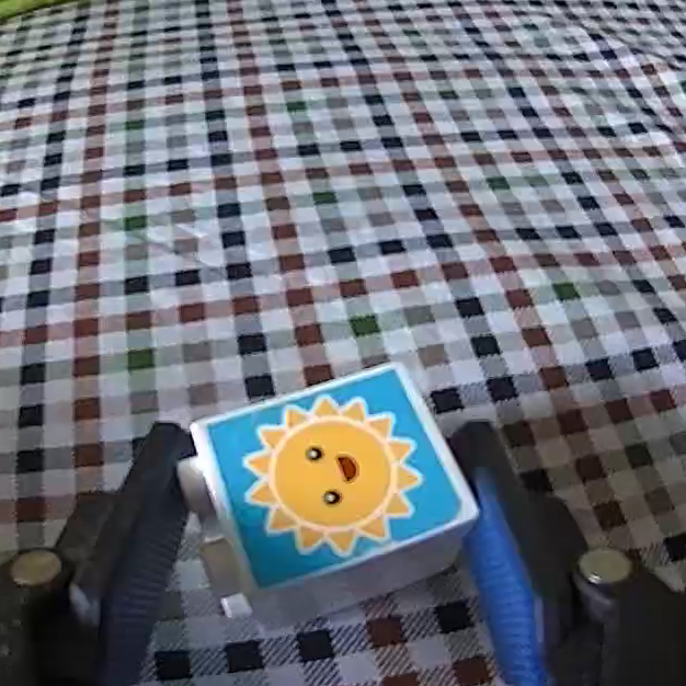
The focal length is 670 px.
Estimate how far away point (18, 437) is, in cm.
14.2
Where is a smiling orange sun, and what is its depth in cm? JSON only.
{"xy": [335, 477], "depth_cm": 9.9}
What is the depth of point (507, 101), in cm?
23.6
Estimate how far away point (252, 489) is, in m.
0.10
